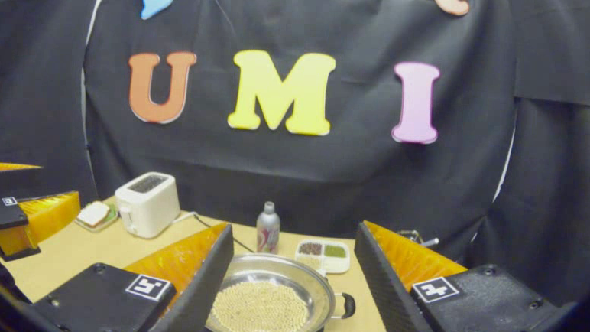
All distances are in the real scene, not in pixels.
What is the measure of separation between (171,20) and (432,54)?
99.8cm

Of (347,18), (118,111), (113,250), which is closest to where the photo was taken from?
(113,250)

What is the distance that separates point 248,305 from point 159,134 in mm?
756

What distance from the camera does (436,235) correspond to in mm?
825

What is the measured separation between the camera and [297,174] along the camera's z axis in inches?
32.89

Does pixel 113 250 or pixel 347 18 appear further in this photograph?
pixel 347 18

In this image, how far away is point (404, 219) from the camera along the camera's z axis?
0.828 m

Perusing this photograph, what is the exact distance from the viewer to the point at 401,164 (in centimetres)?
77.5

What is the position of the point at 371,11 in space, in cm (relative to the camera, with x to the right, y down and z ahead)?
(27.5, -60.2, 66.2)

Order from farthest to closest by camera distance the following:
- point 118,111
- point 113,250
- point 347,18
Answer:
1. point 118,111
2. point 347,18
3. point 113,250

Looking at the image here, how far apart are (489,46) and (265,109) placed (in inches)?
36.24

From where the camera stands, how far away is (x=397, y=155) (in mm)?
770

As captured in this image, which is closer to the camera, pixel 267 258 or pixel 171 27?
pixel 267 258

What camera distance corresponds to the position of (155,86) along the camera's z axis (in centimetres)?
77.5

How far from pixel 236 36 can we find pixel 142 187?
2.180 ft

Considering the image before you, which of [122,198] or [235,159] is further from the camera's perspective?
[235,159]

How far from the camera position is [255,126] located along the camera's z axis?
816mm

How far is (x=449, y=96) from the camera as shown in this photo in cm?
68.8

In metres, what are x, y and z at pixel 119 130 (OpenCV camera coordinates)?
(-0.740, -0.140, 0.828)

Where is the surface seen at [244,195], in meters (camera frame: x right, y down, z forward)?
(-0.182, 0.125, 0.881)

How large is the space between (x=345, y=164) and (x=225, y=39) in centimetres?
65.6

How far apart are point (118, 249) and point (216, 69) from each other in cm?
75.2

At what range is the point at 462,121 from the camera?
701 mm
